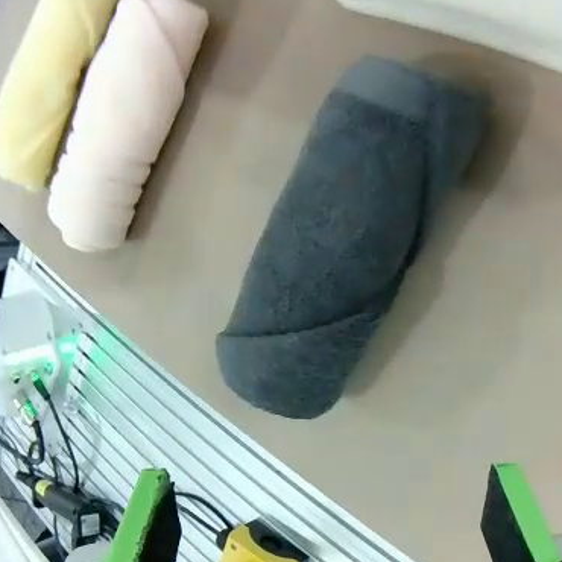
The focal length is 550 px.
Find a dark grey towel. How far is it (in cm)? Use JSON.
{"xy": [394, 135], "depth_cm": 24.5}
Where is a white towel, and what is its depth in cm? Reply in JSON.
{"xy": [131, 94], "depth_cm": 35.4}
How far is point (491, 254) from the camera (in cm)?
29.8
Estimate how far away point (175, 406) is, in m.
0.656
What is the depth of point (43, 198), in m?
0.512
